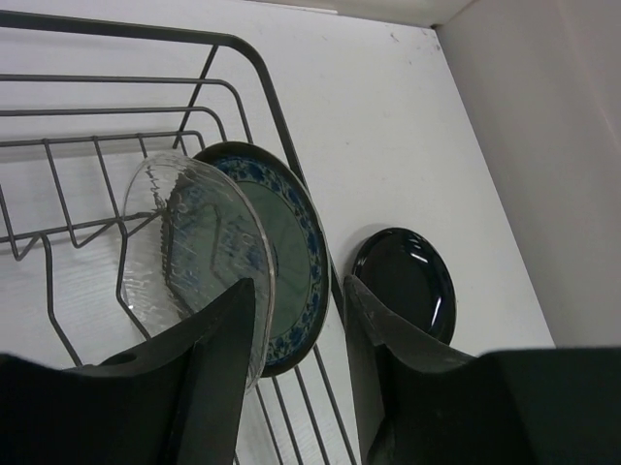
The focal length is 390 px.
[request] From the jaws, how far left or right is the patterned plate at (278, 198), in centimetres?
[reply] For the patterned plate at (278, 198): 1.4 cm to the left.
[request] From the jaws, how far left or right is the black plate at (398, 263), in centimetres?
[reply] For the black plate at (398, 263): 9.8 cm to the right.
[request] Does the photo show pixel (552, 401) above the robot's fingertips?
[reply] No.
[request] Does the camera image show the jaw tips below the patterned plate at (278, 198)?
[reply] Yes.
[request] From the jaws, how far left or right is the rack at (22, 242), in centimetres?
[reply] For the rack at (22, 242): 18.7 cm to the left.
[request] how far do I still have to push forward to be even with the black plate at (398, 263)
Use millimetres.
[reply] Approximately 160 mm.
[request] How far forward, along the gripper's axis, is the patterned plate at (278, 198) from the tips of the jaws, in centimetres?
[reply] 8.4 cm more.
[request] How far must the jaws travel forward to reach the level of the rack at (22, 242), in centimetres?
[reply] I'd say 7.8 cm.
